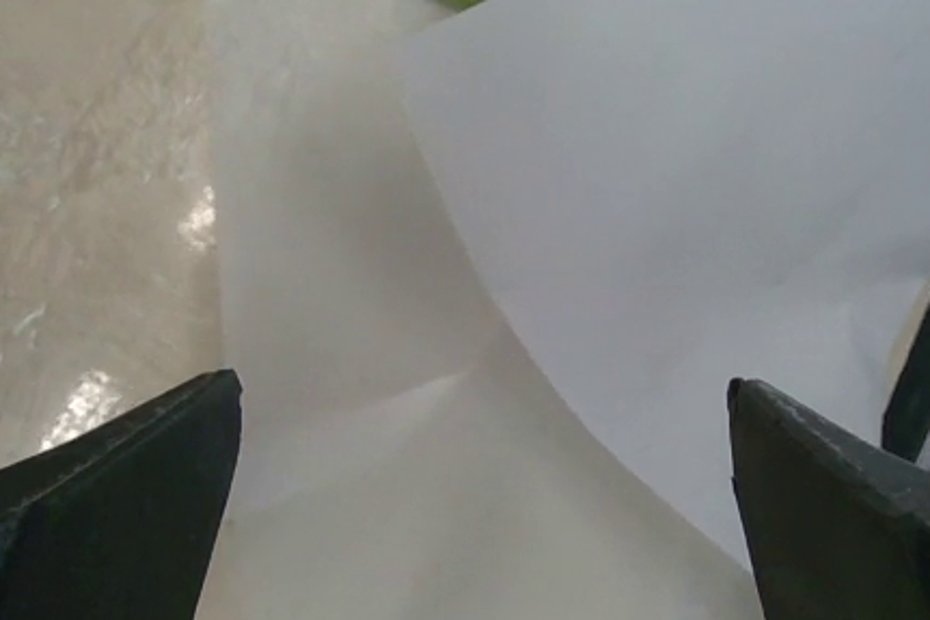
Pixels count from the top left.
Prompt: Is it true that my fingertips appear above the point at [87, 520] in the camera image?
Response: Yes.

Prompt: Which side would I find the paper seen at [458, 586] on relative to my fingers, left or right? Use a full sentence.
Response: The side of the gripper that the paper seen at [458, 586] is on is the left.

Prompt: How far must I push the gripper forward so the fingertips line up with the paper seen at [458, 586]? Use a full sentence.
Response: For the fingertips to be even with the paper seen at [458, 586], the arm must advance 3.7 centimetres.

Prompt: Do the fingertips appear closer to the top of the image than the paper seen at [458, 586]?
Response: Yes.

